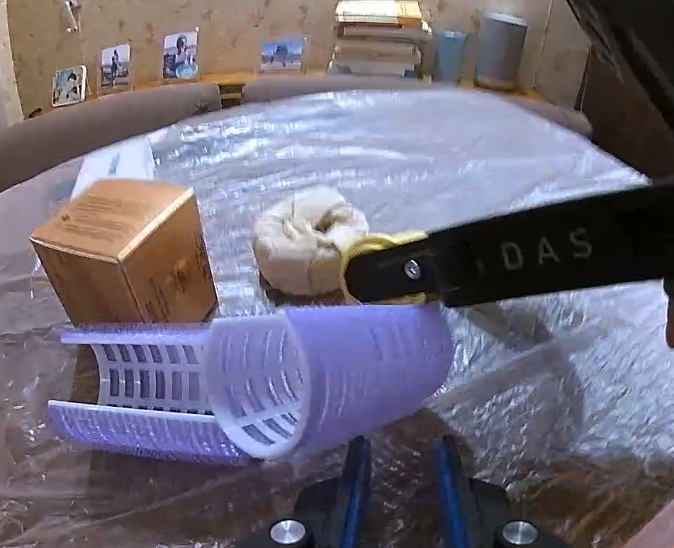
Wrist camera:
**Question:** Find the difference in distance from the camera, pixel (502, 56) versus pixel (577, 307). I need it in cm. No need to be exact.
**Answer:** 89 centimetres

**Question:** Please tell me the depth of pixel (385, 114) as seen from the camera. I need it in cm. No need to be exact.
**Answer:** 38 centimetres

**Question:** Would pixel (270, 248) be more than 30 centimetres from the camera in this shot?
**Answer:** no

**Question:** Depth of pixel (655, 300) from the viewer in cm? No need to be exact.
**Answer:** 19 centimetres

**Question:** Determine whether pixel (264, 66) is positioned farther from the camera than pixel (392, 28).
**Answer:** yes

**Question:** I want to know how far pixel (655, 300) is from pixel (264, 66). I need it in cm. No need to be exact.
**Answer:** 126 centimetres

